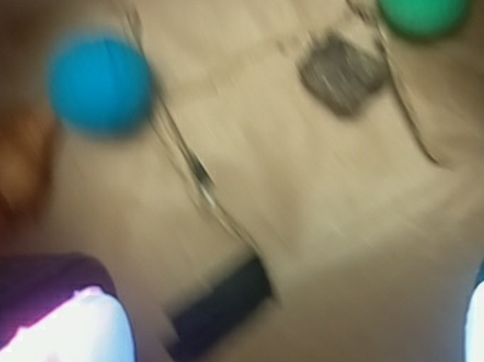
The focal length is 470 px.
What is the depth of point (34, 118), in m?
0.199
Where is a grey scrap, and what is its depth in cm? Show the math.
Location: (339, 74)
Edge pixels: (312, 47), (370, 96)
Size in the image = √((370 − 312)² + (96 − 47)²) = 76 px
True size ≈ 3.3 cm
Distance from the camera = focal length × true size ÷ size in the image = 470 × 3.3 ÷ 76 = 20.4 cm
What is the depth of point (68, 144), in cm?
21.0
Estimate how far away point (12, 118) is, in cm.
20.0
